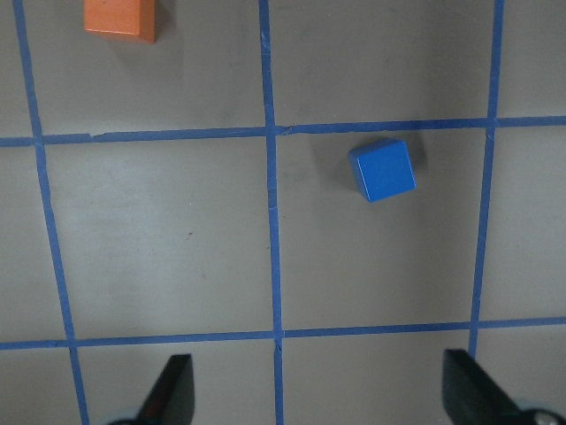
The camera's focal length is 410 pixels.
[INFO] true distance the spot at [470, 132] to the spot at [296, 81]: 7.7 in
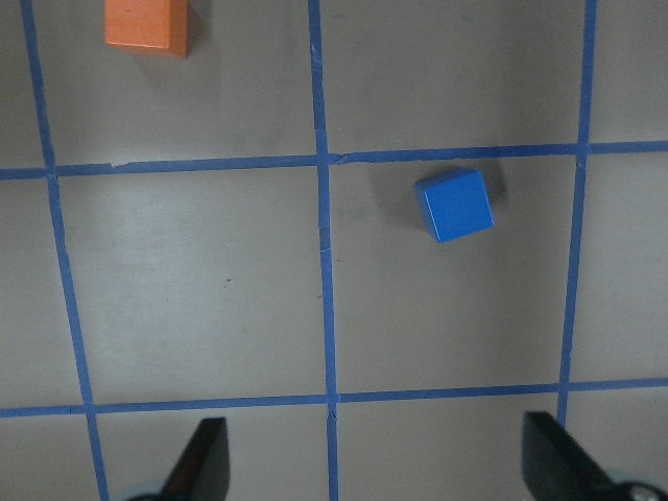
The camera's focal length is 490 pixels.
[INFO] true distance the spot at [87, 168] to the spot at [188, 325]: 6.8 in
